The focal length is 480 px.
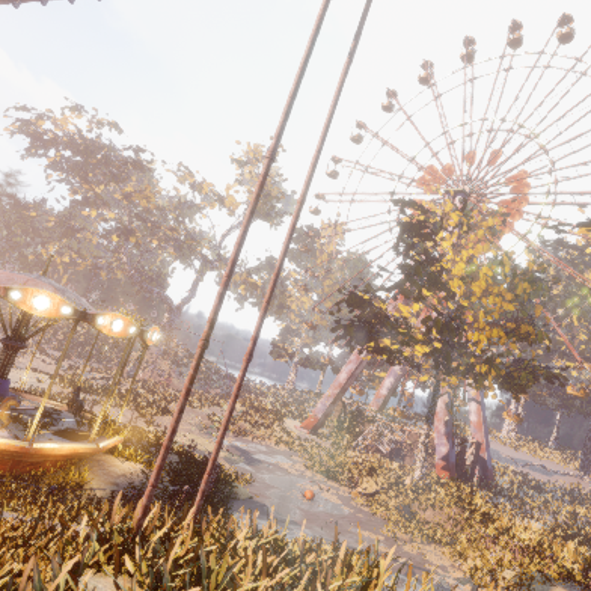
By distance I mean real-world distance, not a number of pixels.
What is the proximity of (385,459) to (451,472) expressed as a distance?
6.19 m

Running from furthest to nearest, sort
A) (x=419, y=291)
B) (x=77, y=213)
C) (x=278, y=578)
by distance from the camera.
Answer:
(x=77, y=213), (x=419, y=291), (x=278, y=578)

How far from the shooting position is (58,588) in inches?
245

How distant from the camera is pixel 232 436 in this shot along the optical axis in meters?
34.9

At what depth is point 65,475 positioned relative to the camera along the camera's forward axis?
44.3ft

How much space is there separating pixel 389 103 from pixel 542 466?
51546mm

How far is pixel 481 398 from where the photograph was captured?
4442cm

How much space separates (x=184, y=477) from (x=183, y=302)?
52.0 m

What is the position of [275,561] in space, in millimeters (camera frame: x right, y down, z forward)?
(-331, 4976, 9061)

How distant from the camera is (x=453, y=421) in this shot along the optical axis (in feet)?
125

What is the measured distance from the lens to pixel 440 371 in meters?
27.4

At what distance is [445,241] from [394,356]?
8.89m

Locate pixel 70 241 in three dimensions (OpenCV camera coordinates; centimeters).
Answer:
(-3477, -826, 8014)

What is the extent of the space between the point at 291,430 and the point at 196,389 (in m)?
16.0

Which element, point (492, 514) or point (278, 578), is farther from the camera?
point (492, 514)

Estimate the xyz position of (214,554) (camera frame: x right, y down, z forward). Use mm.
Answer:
(-1388, 4634, 8803)

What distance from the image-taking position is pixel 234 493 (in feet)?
65.5

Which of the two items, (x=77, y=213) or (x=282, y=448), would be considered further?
(x=77, y=213)

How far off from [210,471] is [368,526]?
13.3 metres

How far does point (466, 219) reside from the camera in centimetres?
3027

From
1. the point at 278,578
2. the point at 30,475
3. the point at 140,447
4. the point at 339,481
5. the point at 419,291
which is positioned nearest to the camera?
the point at 278,578

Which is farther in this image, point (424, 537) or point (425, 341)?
point (425, 341)

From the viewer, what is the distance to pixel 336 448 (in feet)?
136
